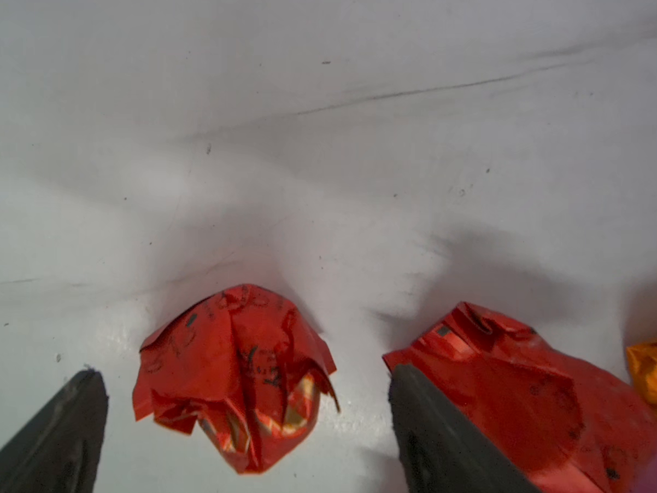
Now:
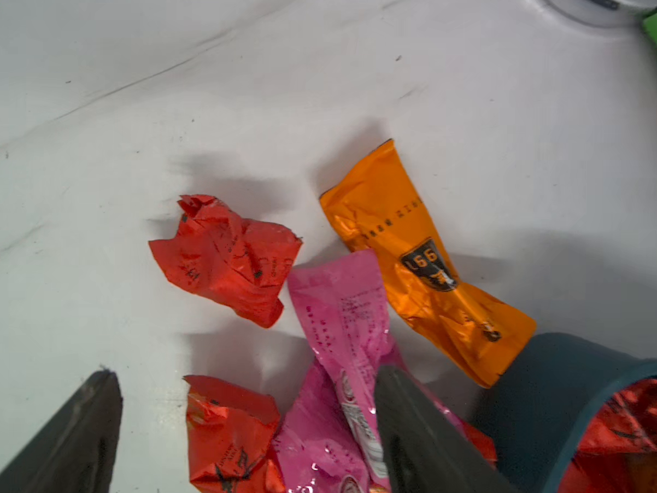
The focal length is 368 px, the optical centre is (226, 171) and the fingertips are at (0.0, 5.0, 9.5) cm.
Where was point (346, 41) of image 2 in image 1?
out of view
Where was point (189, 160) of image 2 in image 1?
[458, 238]
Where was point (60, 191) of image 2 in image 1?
[269, 225]
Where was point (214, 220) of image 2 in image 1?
[537, 373]
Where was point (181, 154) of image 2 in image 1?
[453, 222]
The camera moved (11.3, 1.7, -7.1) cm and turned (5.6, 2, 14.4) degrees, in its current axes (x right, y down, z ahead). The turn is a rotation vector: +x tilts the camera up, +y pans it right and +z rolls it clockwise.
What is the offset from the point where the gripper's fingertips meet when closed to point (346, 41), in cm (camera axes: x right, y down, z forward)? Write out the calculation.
In image 1: out of view, so can't triangulate
Depth by eye ≈ 22.0 cm
Right of the camera ≈ 7.1 cm
Down from the camera ≈ -7.3 cm
From the fingertips = (right, down, depth) - fingertips = (7.1, -7.3, 22.0) - (0.0, 5.0, 9.5) = (7.1, -12.3, 12.5) cm
If I closed now, would that point be between the fingertips? no
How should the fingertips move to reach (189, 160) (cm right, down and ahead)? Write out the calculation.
In image 1: (458, 238)
Lens distortion: small
Without the rotation = (458, 238) rotated by (-5.6, -2, -14.4) degrees = (457, 215)
Shift in x = 457 - 189 = 268 px
Pixels from centre = 457 - 226 = 231 px
Depth = (focal length * move right - pixels from centre * move ahead) / shift = (368 * 11.3 - 231 * (-7.1)) / 268 = (4158.4 - (-1640.1)) / 268 = 5798.5 / 268 = 21.6 cm
Right of the camera = (x - centre x) * depth / focal length = (189 - 226) * 21.6 / 368 = -2.2 cm
Down from the camera = (y - centre y) * depth / focal length = (160 - 171) * 21.6 / 368 = -0.6 cm
From the fingertips = (right, down, depth) - fingertips = (-2.2, -0.6, 21.6) - (0.0, 5.0, 9.5) = (-2.2, -5.6, 12.1) cm
If I closed now, would that point be between the fingertips? no
